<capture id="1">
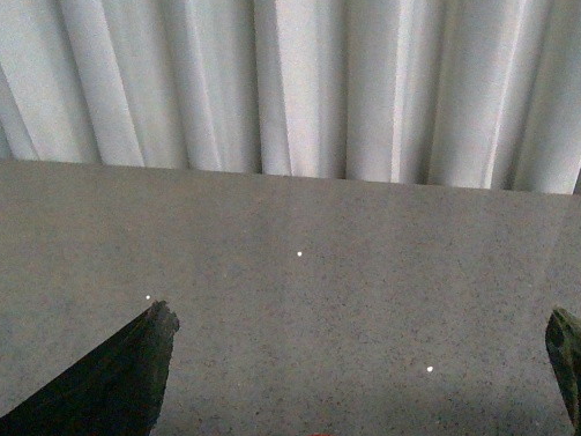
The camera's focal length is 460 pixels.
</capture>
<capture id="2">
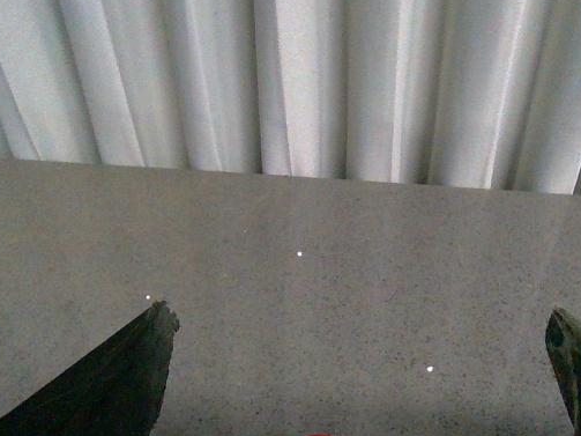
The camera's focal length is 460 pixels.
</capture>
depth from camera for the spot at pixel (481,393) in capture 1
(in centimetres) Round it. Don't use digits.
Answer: thirty-six centimetres
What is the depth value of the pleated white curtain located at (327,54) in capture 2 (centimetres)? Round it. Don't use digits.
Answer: sixty-three centimetres
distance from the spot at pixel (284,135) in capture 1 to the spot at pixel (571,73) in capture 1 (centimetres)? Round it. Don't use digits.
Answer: thirty-eight centimetres
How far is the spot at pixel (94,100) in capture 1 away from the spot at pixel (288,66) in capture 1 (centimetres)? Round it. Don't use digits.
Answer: thirty centimetres
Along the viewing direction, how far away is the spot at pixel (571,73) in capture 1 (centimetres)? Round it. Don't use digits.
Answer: fifty-six centimetres
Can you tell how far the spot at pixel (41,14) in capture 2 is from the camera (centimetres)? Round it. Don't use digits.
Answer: sixty-six centimetres
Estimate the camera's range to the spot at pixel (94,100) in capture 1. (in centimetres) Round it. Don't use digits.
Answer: seventy-one centimetres
